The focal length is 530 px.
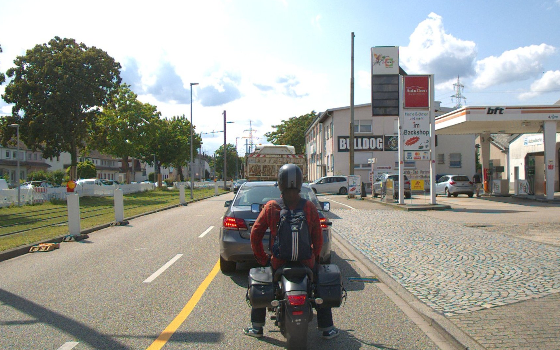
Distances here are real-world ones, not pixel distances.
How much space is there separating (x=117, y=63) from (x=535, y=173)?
105ft

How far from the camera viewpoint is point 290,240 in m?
4.50

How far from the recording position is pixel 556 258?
9184 mm

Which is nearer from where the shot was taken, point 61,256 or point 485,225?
point 61,256

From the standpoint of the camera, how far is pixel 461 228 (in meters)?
14.6

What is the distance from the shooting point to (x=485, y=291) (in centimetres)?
701

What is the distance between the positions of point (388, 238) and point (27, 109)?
38.0 m

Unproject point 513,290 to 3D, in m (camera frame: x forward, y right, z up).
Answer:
(6.90, 3.07, -1.44)

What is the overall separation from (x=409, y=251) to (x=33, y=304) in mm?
6952

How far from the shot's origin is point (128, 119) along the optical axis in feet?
183

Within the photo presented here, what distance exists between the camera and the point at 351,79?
36.7m

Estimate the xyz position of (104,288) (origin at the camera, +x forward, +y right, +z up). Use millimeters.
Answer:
(7543, -2492, -1540)

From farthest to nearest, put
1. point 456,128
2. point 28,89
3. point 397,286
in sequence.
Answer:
1. point 28,89
2. point 456,128
3. point 397,286

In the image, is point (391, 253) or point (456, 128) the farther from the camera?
point (456, 128)

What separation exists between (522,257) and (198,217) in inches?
538

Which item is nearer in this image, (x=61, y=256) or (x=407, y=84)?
(x=61, y=256)

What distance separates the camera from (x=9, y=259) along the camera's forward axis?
36.3ft

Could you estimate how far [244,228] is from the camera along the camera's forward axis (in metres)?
7.94

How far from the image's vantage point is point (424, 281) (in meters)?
7.78

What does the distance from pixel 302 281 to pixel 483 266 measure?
211 inches

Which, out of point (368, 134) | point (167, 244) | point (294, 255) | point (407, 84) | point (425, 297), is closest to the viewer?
point (294, 255)

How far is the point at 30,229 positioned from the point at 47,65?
77.8ft

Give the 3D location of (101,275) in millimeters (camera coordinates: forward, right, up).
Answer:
(8725, -2930, -1572)
